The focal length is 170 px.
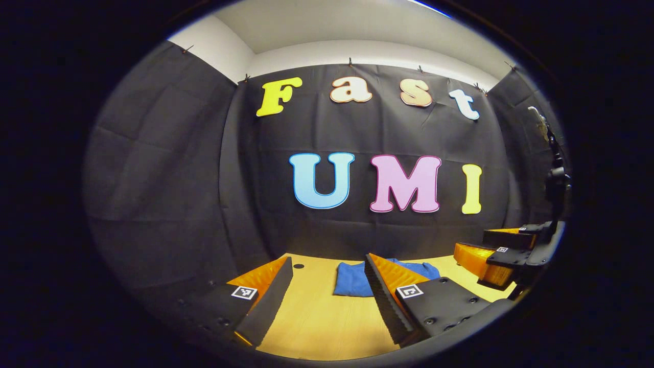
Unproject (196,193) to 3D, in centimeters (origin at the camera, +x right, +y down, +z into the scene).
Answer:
(-69.6, 3.5, 67.7)

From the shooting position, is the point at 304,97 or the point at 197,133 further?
the point at 304,97

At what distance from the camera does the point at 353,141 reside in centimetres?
78.2

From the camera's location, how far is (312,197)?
813mm

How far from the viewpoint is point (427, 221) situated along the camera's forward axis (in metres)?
0.693

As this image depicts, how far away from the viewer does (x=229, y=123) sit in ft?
2.797

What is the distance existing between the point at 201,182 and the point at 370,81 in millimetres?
1179

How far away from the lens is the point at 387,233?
0.743 m

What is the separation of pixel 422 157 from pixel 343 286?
75.3 centimetres

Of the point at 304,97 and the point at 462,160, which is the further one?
the point at 304,97

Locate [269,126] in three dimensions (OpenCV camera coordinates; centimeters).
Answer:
(-34.5, -42.1, 87.7)

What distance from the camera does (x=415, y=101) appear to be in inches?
27.36

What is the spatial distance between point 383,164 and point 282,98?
755 mm

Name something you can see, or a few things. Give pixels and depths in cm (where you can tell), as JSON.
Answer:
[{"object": "blue garment", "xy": [353, 279], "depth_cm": 54.9}, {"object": "wooden table", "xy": [317, 322]}]

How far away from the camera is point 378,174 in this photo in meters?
0.749

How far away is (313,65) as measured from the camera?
0.836 metres

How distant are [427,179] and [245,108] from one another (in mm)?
1226
